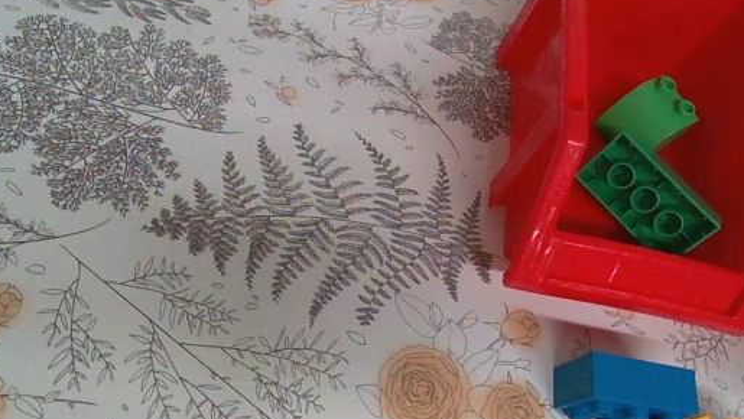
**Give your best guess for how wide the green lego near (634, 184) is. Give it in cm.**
3.4 cm.

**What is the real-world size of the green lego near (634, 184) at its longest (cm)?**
6.3 cm.

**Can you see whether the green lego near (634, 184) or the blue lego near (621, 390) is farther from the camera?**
The green lego.

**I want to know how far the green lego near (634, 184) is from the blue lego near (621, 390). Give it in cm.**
11.0 cm.

